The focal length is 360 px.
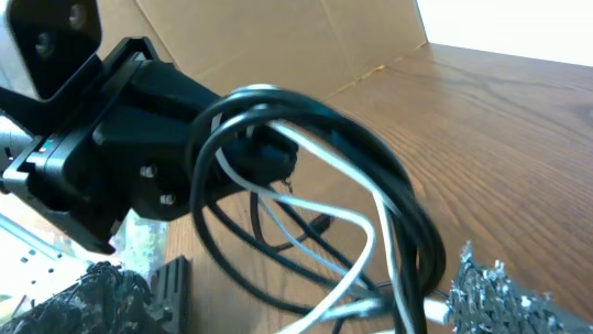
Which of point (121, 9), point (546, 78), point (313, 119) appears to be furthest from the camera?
point (121, 9)

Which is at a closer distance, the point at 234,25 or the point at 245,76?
the point at 234,25

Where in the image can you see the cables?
(373, 190)

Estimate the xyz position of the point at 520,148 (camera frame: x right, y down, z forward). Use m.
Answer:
(0.311, -0.026, 0.507)

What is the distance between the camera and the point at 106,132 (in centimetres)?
14.0

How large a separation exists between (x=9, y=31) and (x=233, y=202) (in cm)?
66.1

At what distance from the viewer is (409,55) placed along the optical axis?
96.0cm

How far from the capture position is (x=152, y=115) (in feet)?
0.49

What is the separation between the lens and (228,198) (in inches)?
30.17

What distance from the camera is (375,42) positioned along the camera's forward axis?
941 mm

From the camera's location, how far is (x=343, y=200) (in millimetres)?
589

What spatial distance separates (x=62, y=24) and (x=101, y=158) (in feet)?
0.17

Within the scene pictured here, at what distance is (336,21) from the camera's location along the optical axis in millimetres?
893

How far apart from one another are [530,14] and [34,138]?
0.77m

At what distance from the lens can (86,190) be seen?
142 millimetres

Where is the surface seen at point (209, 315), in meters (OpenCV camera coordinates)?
(-0.127, 0.216, 0.512)

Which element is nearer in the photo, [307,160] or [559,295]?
[559,295]

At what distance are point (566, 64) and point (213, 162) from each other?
0.69m
